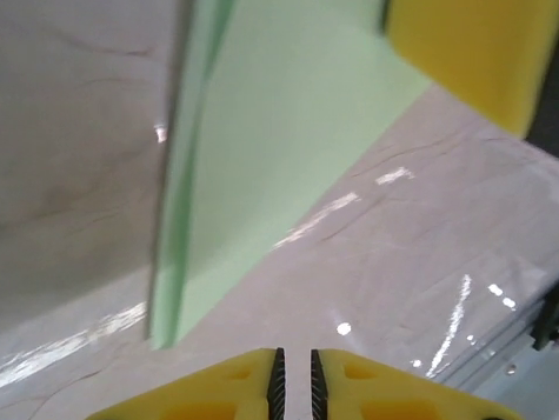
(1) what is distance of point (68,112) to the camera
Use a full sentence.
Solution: Point (68,112) lies at roughly 7.8 centimeters from the camera.
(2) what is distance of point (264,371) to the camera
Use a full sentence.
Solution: Point (264,371) lies at roughly 7.8 centimeters from the camera.
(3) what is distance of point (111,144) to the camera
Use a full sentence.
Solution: Point (111,144) lies at roughly 8.5 centimeters from the camera.
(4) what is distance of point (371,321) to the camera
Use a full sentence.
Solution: Point (371,321) lies at roughly 18.5 centimeters from the camera.
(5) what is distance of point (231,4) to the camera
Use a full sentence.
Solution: Point (231,4) lies at roughly 8.4 centimeters from the camera.
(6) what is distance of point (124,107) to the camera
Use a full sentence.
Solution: Point (124,107) lies at roughly 8.3 centimeters from the camera.
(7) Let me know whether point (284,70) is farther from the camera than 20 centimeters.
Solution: no
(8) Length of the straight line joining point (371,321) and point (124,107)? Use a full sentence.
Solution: The real-world distance between point (371,321) and point (124,107) is approximately 13.7 centimeters.
